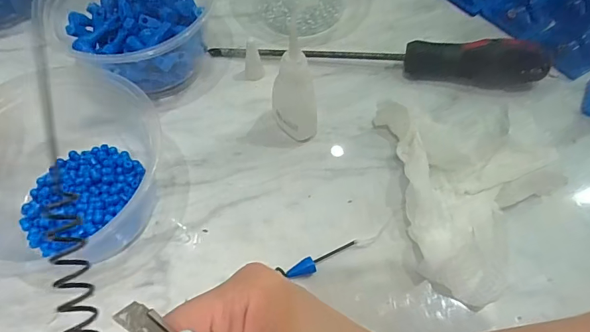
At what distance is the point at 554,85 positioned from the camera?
30.1 centimetres

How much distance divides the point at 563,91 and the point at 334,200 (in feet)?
0.619

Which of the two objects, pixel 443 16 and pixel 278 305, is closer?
pixel 278 305

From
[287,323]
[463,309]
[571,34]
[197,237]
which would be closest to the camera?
[287,323]

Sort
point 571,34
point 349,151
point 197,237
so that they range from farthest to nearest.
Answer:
point 571,34 > point 349,151 > point 197,237

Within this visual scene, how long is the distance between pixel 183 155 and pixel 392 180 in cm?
14.0

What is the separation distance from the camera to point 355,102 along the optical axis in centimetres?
29.6

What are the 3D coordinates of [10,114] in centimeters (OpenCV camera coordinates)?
(-19.8, -3.6, 28.9)

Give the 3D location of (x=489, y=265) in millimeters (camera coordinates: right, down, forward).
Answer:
(111, 56, 236)

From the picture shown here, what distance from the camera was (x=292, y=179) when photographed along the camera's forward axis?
0.878 ft

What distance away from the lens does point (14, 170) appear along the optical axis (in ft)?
0.908

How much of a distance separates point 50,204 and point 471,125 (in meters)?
0.265

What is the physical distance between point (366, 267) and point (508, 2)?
0.248 m

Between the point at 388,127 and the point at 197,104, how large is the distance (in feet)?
0.446

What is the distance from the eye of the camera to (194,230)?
0.253m

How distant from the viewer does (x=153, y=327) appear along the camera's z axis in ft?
0.432

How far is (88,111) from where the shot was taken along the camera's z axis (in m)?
0.285

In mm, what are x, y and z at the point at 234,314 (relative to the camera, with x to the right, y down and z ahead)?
(-22, 55, 153)

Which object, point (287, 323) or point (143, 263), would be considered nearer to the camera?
point (287, 323)

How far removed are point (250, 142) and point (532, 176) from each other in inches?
6.97

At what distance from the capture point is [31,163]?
0.925ft

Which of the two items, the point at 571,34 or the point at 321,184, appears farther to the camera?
the point at 571,34

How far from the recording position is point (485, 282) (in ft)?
0.761
